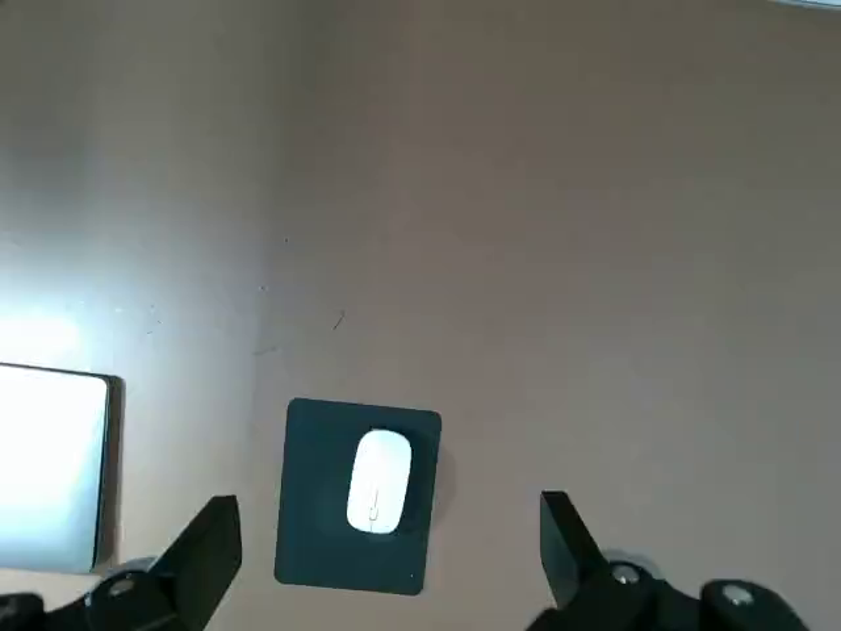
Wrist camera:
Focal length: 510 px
Could you tell me how long the white mouse at (384, 452) is in the real world?
(A) 21.4 cm
(B) 10.6 cm
(C) 42.9 cm
Answer: B
I'm wondering whether the white mouse at (384, 452) is less wide than 10 cm.
(A) No
(B) Yes
Answer: B
